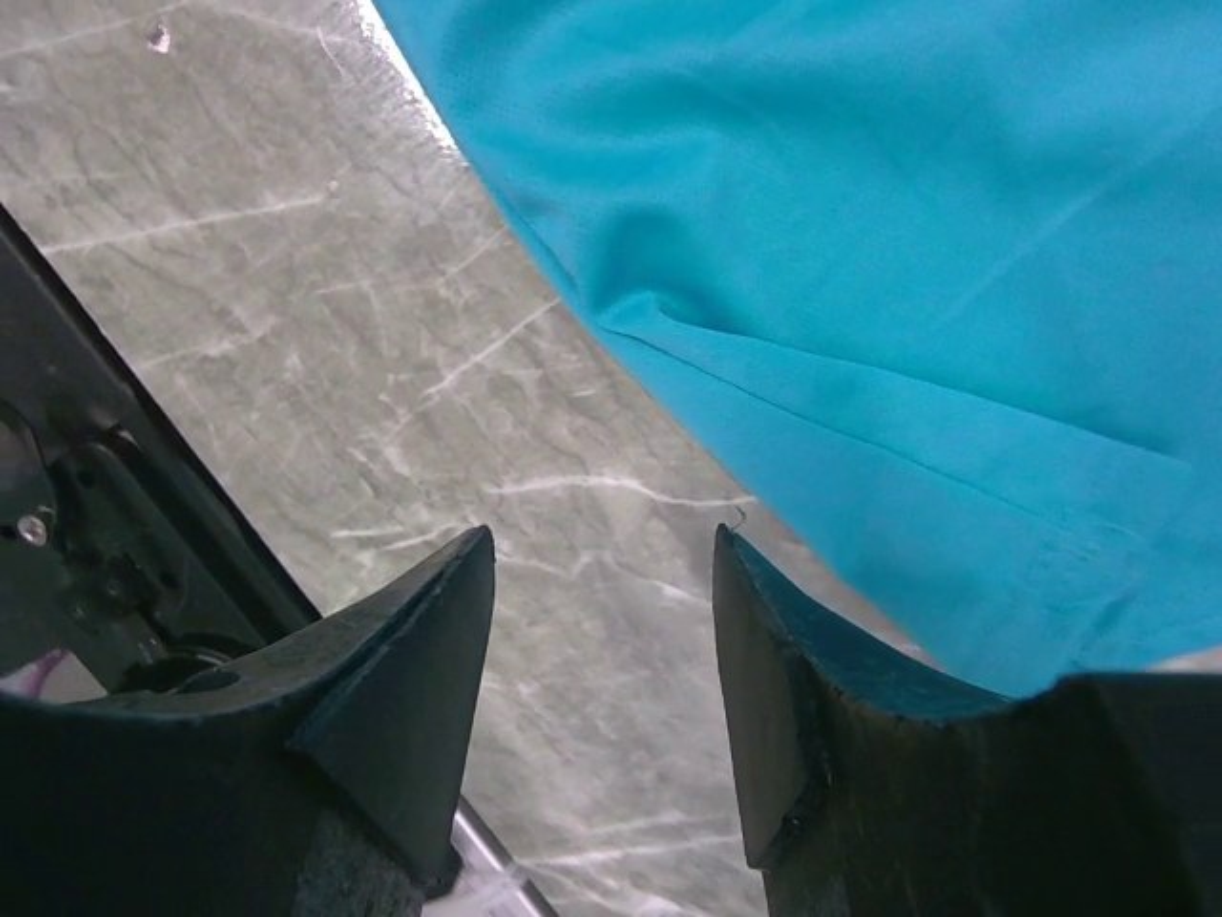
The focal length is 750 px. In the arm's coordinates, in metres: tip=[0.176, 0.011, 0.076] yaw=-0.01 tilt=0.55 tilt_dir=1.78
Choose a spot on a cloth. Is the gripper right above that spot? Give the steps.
Cloth: pixel (898, 239)
Spot straight below the gripper: (642, 439)
Error right in the image ≈ 0.063 m
Error up in the image ≈ 0.056 m
Image right, in the arm's axes = (cos(yaw), sin(yaw)) = (cos(-0.01), sin(-0.01)) = (1.000, -0.010)
Image up, in the arm's axes = (-sin(yaw), cos(yaw)) = (0.010, 1.000)
Move = error right * image right + error up * image up = 0.063 * (1.000, -0.010) + 0.056 * (0.010, 1.000) = (0.064, 0.055) m
New position = tip + move = (0.176, 0.011) + (0.064, 0.055) = (0.240, 0.066) m
Length of the move = sqrt(0.064^2 + 0.055^2) = 0.084 m
Lined up (within 0.02 m)? 0.084 >= 0.02, so no
